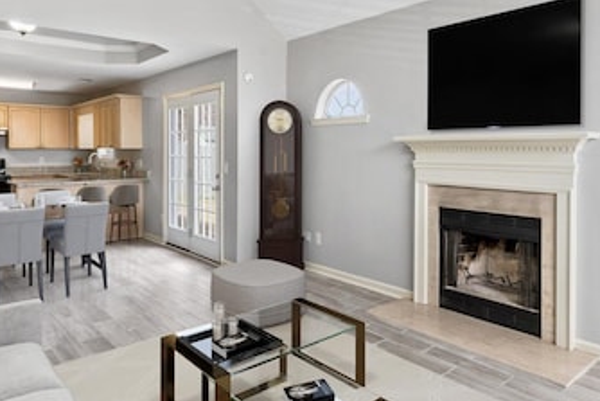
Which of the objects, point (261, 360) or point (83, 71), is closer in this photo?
point (261, 360)

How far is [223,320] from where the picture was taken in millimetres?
2629

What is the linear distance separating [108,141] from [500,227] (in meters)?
6.54

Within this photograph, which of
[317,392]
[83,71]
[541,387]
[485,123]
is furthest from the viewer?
[83,71]

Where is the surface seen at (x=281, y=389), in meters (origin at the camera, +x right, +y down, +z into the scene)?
(-0.06, 0.91, 2.47)

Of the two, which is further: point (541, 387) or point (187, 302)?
point (187, 302)

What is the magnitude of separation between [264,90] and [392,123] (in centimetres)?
176

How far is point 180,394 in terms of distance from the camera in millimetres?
2936

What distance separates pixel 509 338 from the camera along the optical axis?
329cm

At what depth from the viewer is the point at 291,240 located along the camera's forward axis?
5359 millimetres

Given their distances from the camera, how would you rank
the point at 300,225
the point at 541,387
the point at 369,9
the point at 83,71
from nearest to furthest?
the point at 541,387 → the point at 369,9 → the point at 300,225 → the point at 83,71

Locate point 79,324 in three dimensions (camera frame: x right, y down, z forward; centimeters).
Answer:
(-161, 91, 411)

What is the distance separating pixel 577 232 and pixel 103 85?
795 centimetres

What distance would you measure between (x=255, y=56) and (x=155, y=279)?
2593 millimetres

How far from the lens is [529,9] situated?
3078mm

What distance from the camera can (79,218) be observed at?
4905 mm

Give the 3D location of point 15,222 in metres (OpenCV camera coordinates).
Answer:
(-2.30, 0.14, 4.49)

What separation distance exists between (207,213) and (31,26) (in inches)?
105

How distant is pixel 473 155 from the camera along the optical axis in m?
3.54

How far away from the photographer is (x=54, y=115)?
9.67 meters

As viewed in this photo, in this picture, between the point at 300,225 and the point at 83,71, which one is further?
the point at 83,71

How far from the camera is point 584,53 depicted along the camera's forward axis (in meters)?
2.80

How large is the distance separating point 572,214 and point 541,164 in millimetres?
404
